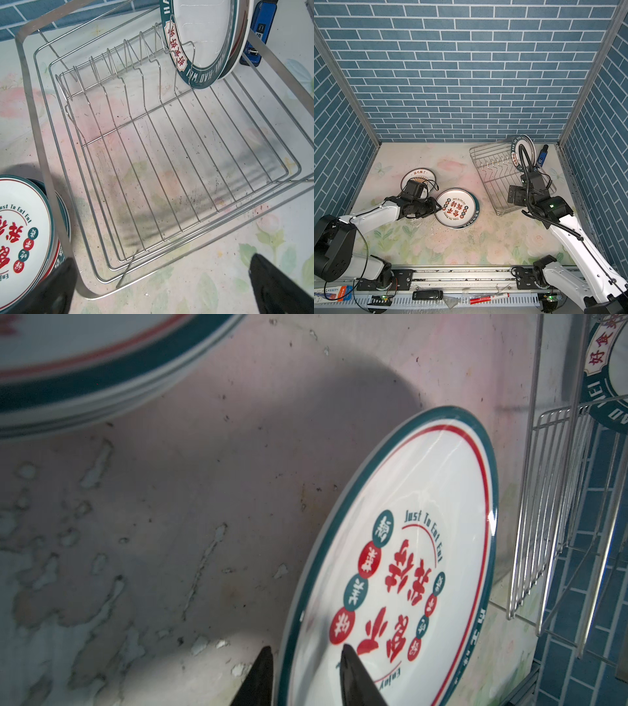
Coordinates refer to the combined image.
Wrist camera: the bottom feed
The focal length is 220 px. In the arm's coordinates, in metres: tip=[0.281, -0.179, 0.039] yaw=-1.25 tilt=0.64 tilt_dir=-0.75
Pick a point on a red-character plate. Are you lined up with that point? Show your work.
Red-character plate: at (407, 568)
Going straight down, the gripper lands at: (301, 653)
Offset right in the image ≈ 0.088 m
Offset up in the image ≈ 0.016 m
Image right, in the arm's axes = (cos(yaw), sin(yaw)) = (cos(-1.25), sin(-1.25)) = (0.315, -0.949)
Image up, in the arm's axes = (-sin(yaw), cos(yaw)) = (0.949, 0.315)
Move = offset right × image right + offset up × image up = 0.088 × (0.315, -0.949) + 0.016 × (0.949, 0.315) = (0.043, -0.078) m
Target = tip + move = (0.281, -0.179) + (0.043, -0.078) = (0.324, -0.257) m
Distance to move = √(0.043² + (-0.078)²) = 0.089 m
Lined up (within 0.02 m)? 0.089 ≥ 0.02, so no
